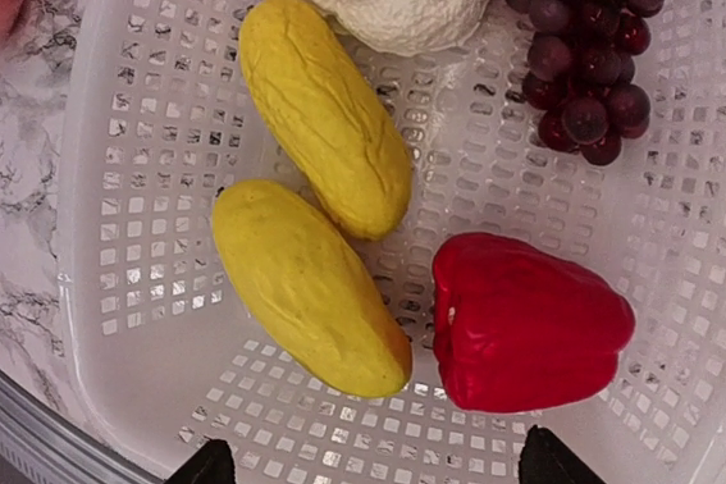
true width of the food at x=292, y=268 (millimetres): 51
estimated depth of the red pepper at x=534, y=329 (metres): 0.153
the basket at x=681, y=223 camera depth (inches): 6.1
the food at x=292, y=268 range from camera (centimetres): 17.3
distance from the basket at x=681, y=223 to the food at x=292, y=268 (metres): 0.164
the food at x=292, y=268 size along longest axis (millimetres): 113
